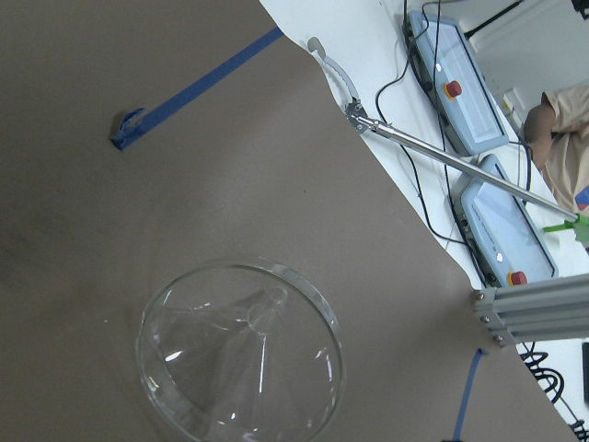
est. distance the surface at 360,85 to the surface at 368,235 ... 34 cm
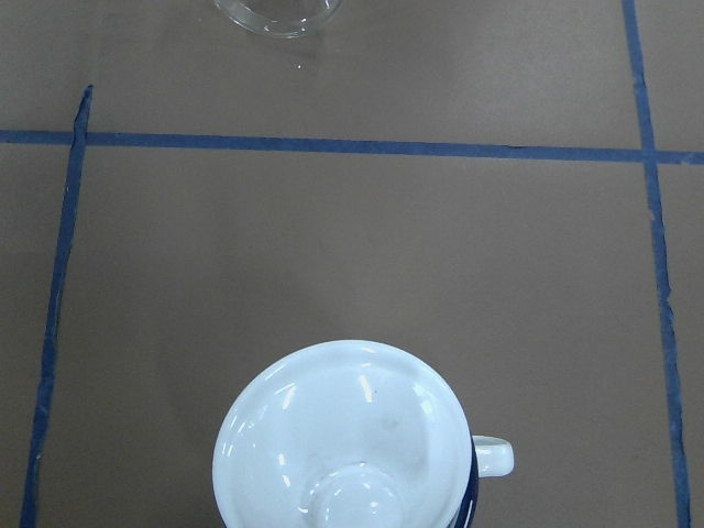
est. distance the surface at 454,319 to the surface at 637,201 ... 16 cm
